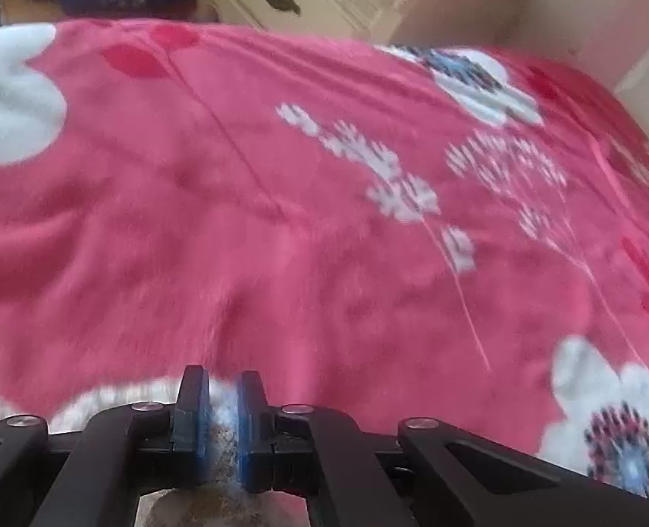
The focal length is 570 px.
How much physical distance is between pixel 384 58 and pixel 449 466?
52.2cm

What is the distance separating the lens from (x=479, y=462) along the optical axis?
8.8cm

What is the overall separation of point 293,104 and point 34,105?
19.5 cm

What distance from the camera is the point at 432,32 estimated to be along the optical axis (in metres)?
0.92

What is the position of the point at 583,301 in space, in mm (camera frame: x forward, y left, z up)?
(471, -234, -34)

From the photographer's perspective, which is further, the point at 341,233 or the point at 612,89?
the point at 612,89

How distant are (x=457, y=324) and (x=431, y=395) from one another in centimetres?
6.4

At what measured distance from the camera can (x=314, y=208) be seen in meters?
0.36

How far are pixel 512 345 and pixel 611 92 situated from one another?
0.72 meters

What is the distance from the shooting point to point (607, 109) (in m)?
0.82

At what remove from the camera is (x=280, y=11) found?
3.382 ft

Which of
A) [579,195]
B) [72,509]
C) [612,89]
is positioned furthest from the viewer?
[612,89]

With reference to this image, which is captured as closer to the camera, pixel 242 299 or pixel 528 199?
pixel 242 299

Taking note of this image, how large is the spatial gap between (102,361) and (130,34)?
0.871 ft

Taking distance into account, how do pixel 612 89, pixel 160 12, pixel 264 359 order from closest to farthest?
pixel 264 359
pixel 612 89
pixel 160 12

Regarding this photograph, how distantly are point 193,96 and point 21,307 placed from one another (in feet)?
0.67

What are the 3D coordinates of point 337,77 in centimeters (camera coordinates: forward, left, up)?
(47.6, -1.5, 16.0)

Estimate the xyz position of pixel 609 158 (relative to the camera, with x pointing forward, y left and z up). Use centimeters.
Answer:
(71.0, -40.3, 14.0)

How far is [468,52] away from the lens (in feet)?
2.29

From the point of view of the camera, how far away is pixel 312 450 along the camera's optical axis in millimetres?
92

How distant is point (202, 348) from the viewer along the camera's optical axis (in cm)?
26.5

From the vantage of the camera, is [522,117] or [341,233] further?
[522,117]

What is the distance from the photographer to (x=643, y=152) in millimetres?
795
